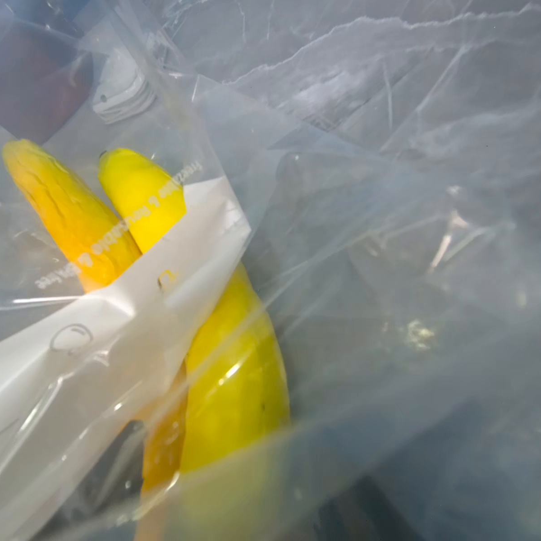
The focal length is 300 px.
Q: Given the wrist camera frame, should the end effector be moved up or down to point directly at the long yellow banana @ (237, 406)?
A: up
